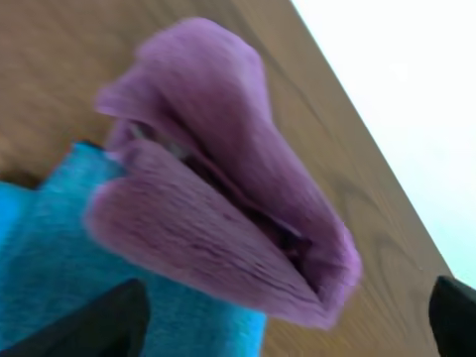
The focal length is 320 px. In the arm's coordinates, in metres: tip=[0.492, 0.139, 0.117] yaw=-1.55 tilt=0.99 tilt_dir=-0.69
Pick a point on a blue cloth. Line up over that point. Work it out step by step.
Blue cloth: at (37, 268)
Where the gripper would land: (191, 282)
Gap right in the picture ~ -0.047 m
Gap up in the picture ~ 0.005 m
Picture right, in the arm's axes = (cos(yaw), sin(yaw)) = (cos(-1.55), sin(-1.55)) = (0.021, -1.000)
Picture up, in the arm's axes = (-sin(yaw), cos(yaw)) = (1.000, 0.021)
Move = gap right * picture right + gap up * picture up = -0.047 * (0.021, -1.000) + 0.005 * (1.000, 0.021) = (0.004, 0.047) m
Target = tip + move = (0.492, 0.139) + (0.004, 0.047) = (0.496, 0.186) m
Length of the move = sqrt(0.004**2 + 0.047**2) = 0.047 m
Lined up already (within 0.02 m)? 0.047 >= 0.02, so no
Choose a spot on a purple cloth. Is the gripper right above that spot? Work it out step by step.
Purple cloth: at (217, 216)
Where the gripper would land: (191, 282)
Gap right in the picture ~ 0.007 m
Gap up in the picture ~ 0.027 m
Picture right, in the arm's axes = (cos(yaw), sin(yaw)) = (cos(-1.55), sin(-1.55)) = (0.021, -1.000)
Picture up, in the arm's axes = (-sin(yaw), cos(yaw)) = (1.000, 0.021)
Move = gap right * picture right + gap up * picture up = 0.007 * (0.021, -1.000) + 0.027 * (1.000, 0.021) = (0.027, -0.006) m
Target = tip + move = (0.492, 0.139) + (0.027, -0.006) = (0.519, 0.133) m
Length of the move = sqrt(0.027**2 + (-0.006)**2) = 0.028 m
Lined up (within 0.02 m)? 0.028 >= 0.02, so no
